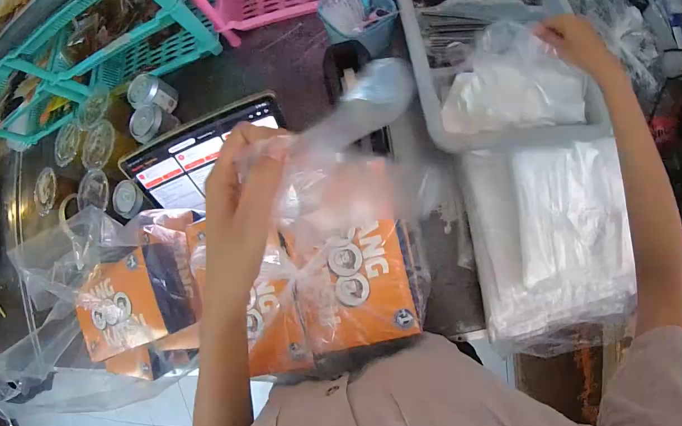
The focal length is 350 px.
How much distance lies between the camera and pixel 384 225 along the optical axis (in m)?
0.321

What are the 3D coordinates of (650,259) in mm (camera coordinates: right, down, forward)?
(287, 36, 224)

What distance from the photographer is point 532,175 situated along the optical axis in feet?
1.411

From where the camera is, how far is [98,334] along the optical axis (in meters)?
0.351

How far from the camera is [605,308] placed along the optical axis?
0.428m

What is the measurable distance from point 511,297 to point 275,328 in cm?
33.1

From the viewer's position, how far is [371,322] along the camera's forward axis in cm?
31.4

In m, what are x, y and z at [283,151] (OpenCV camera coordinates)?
(-0.036, -0.038, 0.208)

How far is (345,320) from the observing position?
31.6cm

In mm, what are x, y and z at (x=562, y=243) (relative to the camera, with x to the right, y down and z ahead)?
(328, 40, 437)

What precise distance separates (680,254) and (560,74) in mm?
276

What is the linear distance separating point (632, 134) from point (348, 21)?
1.307 ft

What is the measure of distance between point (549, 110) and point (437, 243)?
257mm

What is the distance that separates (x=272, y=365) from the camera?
32.2 centimetres

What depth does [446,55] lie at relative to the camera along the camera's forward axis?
0.461m

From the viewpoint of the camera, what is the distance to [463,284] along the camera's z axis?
0.479 metres

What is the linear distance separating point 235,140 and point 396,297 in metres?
0.203

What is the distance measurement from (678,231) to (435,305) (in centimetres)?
35.7
